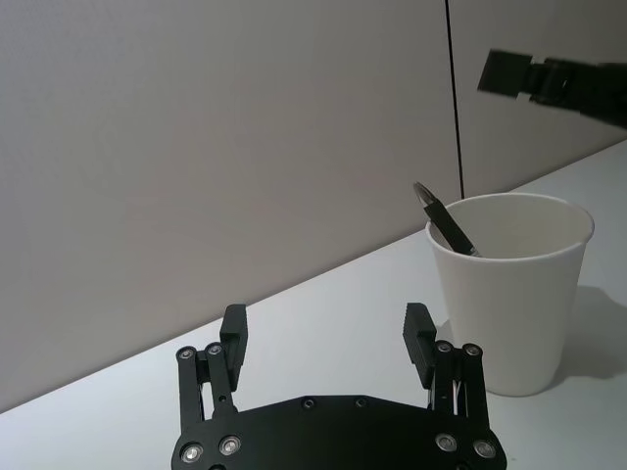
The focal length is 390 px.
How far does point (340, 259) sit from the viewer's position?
46.3cm

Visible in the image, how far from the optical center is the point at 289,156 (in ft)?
1.294

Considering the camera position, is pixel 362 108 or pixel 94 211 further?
pixel 362 108

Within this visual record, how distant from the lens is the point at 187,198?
368 mm

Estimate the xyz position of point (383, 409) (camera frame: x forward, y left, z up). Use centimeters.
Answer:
(11.9, -2.2, -5.4)

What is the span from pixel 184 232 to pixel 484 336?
280mm

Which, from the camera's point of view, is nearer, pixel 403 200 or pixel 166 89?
pixel 166 89

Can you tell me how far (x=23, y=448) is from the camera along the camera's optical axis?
1.035 feet

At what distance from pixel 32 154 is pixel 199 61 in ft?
0.512

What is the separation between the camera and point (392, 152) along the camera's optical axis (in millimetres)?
442

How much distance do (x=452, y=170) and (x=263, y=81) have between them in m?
0.262

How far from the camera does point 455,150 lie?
1.562 feet

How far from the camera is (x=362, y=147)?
1.392ft

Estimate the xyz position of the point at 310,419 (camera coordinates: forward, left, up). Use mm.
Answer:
(116, 1, -55)

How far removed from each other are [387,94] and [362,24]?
73 mm

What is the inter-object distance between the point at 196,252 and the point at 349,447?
31.3cm

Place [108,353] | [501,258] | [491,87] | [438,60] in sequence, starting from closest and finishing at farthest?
1. [491,87]
2. [501,258]
3. [108,353]
4. [438,60]

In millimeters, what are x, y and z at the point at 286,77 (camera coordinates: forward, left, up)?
(367, 25, 152)

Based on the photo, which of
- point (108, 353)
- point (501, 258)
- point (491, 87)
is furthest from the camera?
point (108, 353)

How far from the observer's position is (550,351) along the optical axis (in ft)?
0.748

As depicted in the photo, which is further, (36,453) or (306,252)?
(306,252)

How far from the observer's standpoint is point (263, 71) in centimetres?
35.7

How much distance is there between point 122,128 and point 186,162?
0.059 metres
